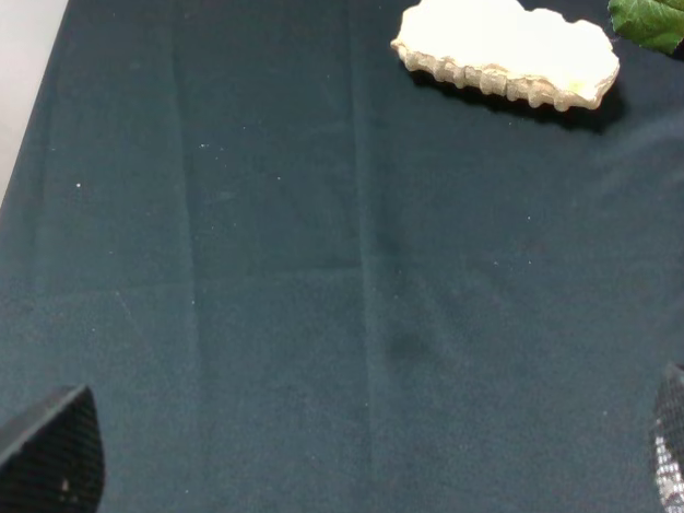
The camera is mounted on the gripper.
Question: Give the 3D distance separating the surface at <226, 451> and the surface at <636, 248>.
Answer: 25.4 centimeters

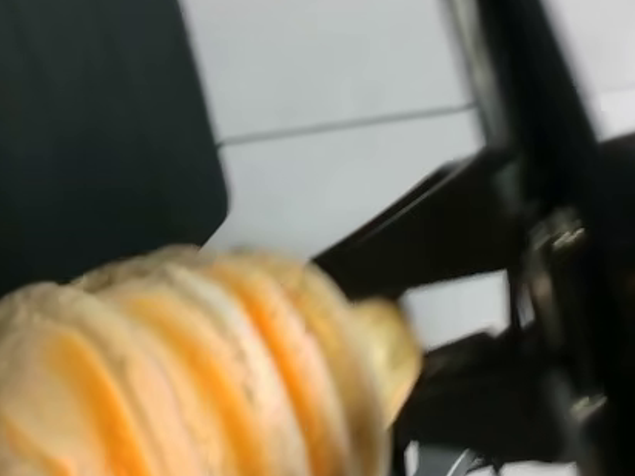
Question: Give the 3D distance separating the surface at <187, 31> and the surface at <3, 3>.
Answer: 27.1 centimeters

